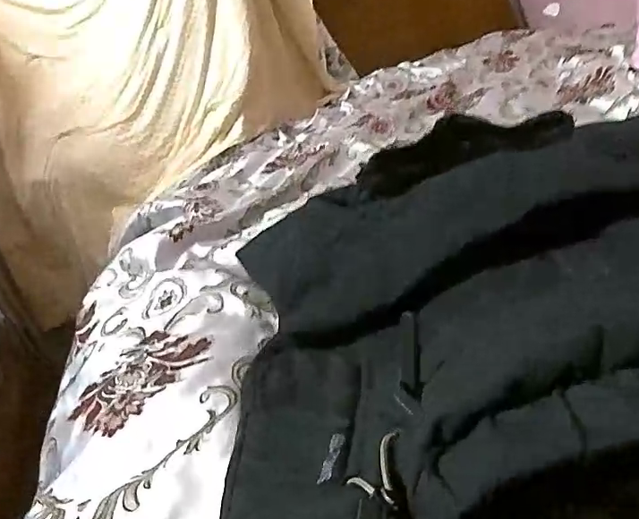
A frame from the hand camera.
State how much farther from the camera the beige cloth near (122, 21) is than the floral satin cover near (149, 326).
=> 3.2 ft
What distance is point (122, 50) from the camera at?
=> 5.1 ft
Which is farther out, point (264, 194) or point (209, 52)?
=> point (209, 52)
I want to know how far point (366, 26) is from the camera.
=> 6.2 ft
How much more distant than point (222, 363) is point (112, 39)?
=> 3.6 ft
